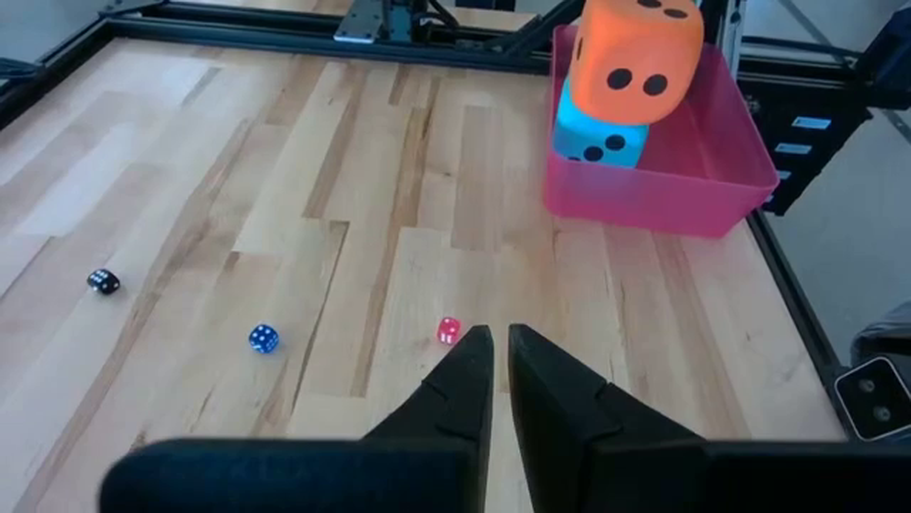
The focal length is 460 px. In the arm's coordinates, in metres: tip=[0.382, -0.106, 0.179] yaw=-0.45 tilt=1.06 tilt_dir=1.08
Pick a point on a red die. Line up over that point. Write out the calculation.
Red die: at (447, 332)
Spot straight below the gripper: below the image
Gap right in the image ~ -0.007 m
Gap up in the image ~ 0.118 m
Image right, in the arm's axes = (cos(yaw), sin(yaw)) = (cos(-0.45), sin(-0.45)) = (0.900, -0.435)
Image up, in the arm's axes = (-sin(yaw), cos(yaw)) = (0.435, 0.900)
Move = gap right * image right + gap up * image up = -0.007 * (0.900, -0.435) + 0.118 * (0.435, 0.900) = (0.045, 0.109) m
Target = tip + move = (0.382, -0.106) + (0.045, 0.109) = (0.427, 0.003) m
Distance to move = sqrt(0.045**2 + 0.109**2) = 0.118 m
Already lined up (within 0.02 m)? 0.118 >= 0.02, so no
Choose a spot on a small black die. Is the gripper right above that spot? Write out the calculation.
Small black die: at (103, 280)
Spot straight below the gripper: below the image
Gap right in the image ~ -0.256 m
Gap up in the image ~ 0.145 m
Image right, in the arm's axes = (cos(yaw), sin(yaw)) = (cos(-0.45), sin(-0.45)) = (0.900, -0.435)
Image up, in the arm's axes = (-sin(yaw), cos(yaw)) = (0.435, 0.900)
Move = gap right * image right + gap up * image up = -0.256 * (0.900, -0.435) + 0.145 * (0.435, 0.900) = (-0.167, 0.242) m
Target = tip + move = (0.382, -0.106) + (-0.167, 0.242) = (0.215, 0.136) m
Distance to move = sqrt((-0.167)**2 + 0.242**2) = 0.294 m
Lined up (within 0.02 m)? 0.294 >= 0.02, so no
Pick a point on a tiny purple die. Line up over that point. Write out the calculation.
Tiny purple die: at (264, 335)
Spot straight below the gripper: below the image
Gap right in the image ~ -0.130 m
Gap up in the image ~ 0.106 m
Image right, in the arm's axes = (cos(yaw), sin(yaw)) = (cos(-0.45), sin(-0.45)) = (0.900, -0.435)
Image up, in the arm's axes = (-sin(yaw), cos(yaw)) = (0.435, 0.900)
Move = gap right * image right + gap up * image up = -0.130 * (0.900, -0.435) + 0.106 * (0.435, 0.900) = (-0.071, 0.152) m
Target = tip + move = (0.382, -0.106) + (-0.071, 0.152) = (0.311, 0.046) m
Distance to move = sqrt((-0.071)**2 + 0.152**2) = 0.168 m
Already lined up (within 0.02 m)? 0.168 >= 0.02, so no
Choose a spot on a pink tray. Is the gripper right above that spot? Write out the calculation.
Pink tray: at (722, 158)
Spot straight below the gripper: below the image
Gap right in the image ~ 0.261 m
Gap up in the image ~ 0.316 m
Image right, in the arm's axes = (cos(yaw), sin(yaw)) = (cos(-0.45), sin(-0.45)) = (0.900, -0.435)
Image up, in the arm's axes = (-sin(yaw), cos(yaw)) = (0.435, 0.900)
Move = gap right * image right + gap up * image up = 0.261 * (0.900, -0.435) + 0.316 * (0.435, 0.900) = (0.372, 0.171) m
Target = tip + move = (0.382, -0.106) + (0.372, 0.171) = (0.754, 0.065) m
Distance to move = sqrt(0.372**2 + 0.171**2) = 0.409 m
Lined up (within 0.02 m)? 0.409 >= 0.02, so no
